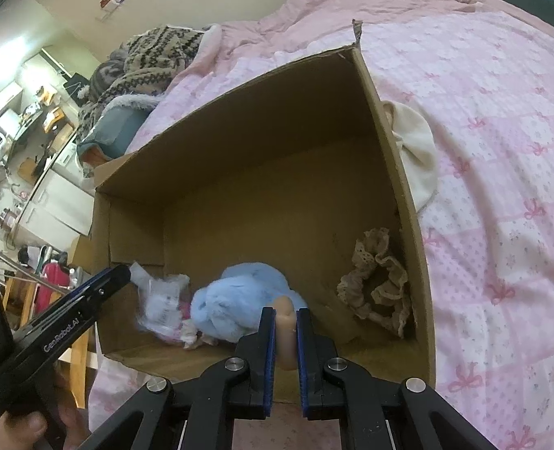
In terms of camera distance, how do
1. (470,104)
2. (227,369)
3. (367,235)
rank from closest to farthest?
(227,369), (367,235), (470,104)

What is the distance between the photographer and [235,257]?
0.810 ft

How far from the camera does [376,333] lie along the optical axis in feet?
0.554

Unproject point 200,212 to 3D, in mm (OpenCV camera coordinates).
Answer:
(-88, -16, 281)

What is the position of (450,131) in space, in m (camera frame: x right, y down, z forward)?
(0.194, -0.113, 0.223)

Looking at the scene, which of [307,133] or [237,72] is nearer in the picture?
[307,133]

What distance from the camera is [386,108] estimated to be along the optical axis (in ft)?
0.678

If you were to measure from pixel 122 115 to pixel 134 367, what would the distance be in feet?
2.064

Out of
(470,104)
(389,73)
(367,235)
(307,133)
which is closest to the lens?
(367,235)

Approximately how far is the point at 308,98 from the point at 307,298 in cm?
15.7

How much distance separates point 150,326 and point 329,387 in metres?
0.212

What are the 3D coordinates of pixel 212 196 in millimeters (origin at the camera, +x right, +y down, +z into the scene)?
(-72, -33, 275)

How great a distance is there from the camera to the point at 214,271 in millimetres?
257

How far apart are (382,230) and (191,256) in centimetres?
20.7

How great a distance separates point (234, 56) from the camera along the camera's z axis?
0.802m

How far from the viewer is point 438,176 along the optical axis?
0.700ft

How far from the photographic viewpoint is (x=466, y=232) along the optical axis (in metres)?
0.179

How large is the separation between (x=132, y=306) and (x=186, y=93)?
630 mm

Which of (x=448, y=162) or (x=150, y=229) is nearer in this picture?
(x=448, y=162)

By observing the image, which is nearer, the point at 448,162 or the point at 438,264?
the point at 438,264

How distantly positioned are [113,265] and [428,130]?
0.372 m

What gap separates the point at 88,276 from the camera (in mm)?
1323

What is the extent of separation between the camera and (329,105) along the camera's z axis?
0.166m
